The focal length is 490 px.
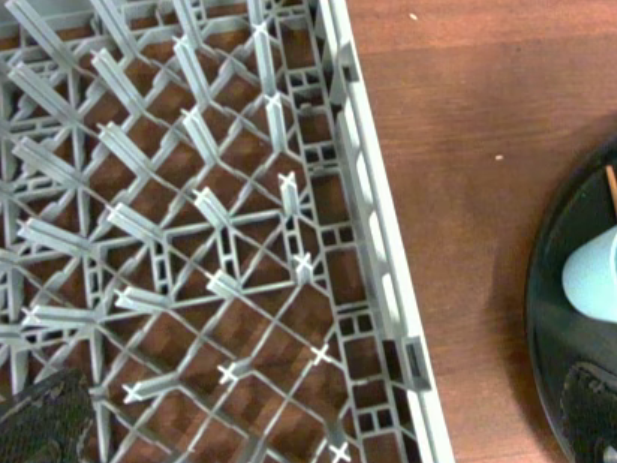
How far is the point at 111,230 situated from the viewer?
0.378m

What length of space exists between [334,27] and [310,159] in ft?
0.345

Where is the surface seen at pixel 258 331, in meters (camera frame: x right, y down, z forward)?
(-0.036, 0.074, 0.363)

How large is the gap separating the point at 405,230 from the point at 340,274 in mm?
66

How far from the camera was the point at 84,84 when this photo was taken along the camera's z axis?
1.340 feet

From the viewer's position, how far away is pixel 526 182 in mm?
397

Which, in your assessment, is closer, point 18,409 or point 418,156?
point 18,409

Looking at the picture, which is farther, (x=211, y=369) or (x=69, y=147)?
(x=69, y=147)

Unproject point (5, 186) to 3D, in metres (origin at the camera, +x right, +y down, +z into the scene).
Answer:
(-0.231, -0.034, 0.378)

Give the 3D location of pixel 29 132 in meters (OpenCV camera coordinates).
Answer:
(-0.222, -0.079, 0.394)

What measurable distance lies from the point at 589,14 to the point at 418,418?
0.395 m

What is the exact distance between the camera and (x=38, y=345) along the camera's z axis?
14.10 inches

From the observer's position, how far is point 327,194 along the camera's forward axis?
38.6cm

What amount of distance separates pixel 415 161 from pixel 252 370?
21.0cm

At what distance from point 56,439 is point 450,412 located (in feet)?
1.070

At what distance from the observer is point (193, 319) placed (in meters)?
0.366

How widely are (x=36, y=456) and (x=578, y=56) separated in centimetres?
48.7

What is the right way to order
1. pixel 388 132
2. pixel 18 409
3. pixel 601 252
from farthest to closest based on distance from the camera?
pixel 388 132
pixel 601 252
pixel 18 409

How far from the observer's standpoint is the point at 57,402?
0.087 m

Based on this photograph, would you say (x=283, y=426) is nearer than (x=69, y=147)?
Yes

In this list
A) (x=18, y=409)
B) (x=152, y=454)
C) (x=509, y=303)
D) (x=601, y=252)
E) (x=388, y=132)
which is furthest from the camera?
(x=388, y=132)

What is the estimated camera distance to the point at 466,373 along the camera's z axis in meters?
0.365

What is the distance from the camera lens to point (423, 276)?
38.1 centimetres
